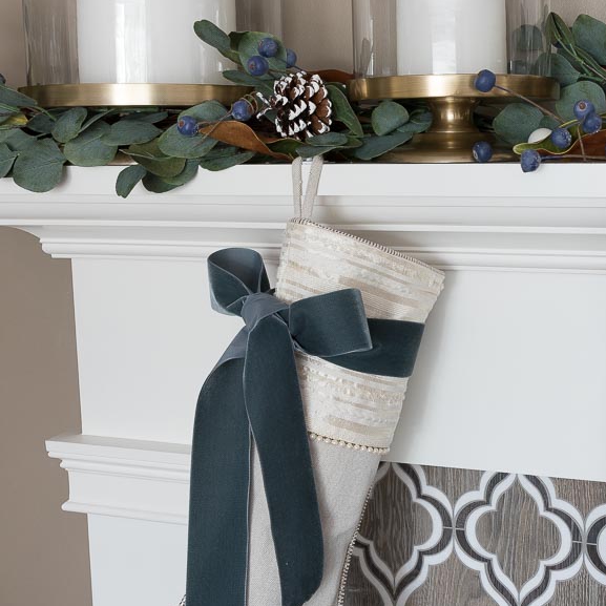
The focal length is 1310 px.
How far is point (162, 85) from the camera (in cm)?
99.8
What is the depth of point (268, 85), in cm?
100.2
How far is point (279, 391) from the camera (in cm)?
96.1
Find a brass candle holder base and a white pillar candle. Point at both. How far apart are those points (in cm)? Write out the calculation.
Brass candle holder base: at (130, 95), depth: about 99.4 cm
White pillar candle: at (150, 8), depth: about 99.8 cm
Difference in the image plane: about 6.8 cm
Depth difference = 99.8 - 99.4 = 0.4 cm
Straight-line distance = sqrt(difference in the image plane^2 + depth difference^2) = sqrt(6.8^2 + 0.4^2) = 6.8 cm
